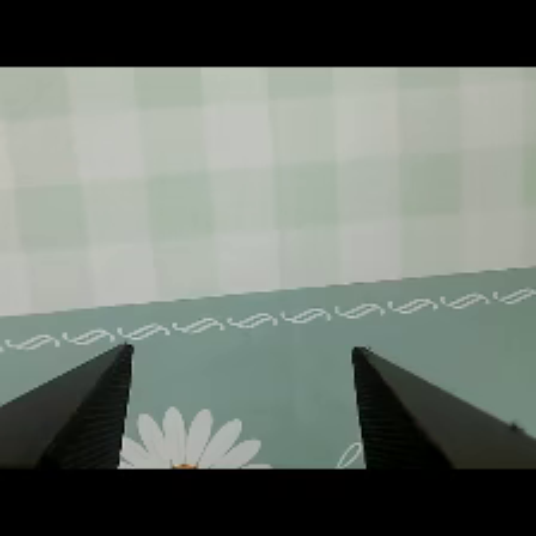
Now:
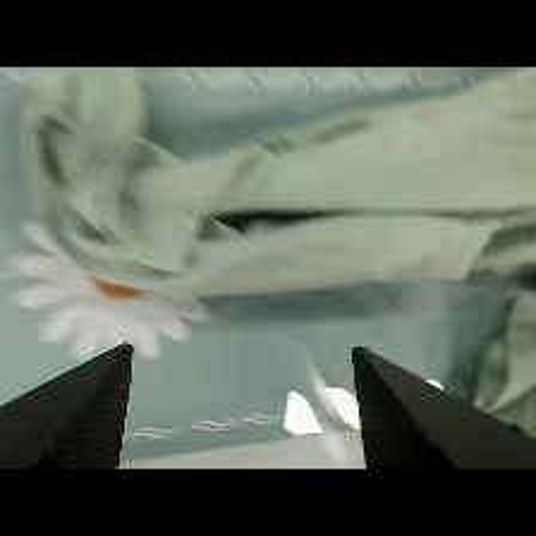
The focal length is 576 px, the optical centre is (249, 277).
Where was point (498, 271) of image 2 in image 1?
out of view
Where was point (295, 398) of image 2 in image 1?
out of view
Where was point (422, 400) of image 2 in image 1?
on the gripper
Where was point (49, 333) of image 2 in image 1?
out of view
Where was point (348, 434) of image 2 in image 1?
out of view
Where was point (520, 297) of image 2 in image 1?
out of view
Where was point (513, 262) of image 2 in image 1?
out of view
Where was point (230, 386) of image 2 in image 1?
out of view
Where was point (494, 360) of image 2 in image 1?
out of view
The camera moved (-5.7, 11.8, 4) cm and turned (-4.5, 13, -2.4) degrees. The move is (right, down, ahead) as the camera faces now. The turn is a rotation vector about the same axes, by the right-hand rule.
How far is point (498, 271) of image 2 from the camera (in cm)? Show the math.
Match in image 1: out of view, so can't triangulate
Estimated depth ~ 40.6 cm
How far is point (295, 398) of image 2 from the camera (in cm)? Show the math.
Match in image 1: out of view, so can't triangulate
Estimated depth ~ 38.7 cm
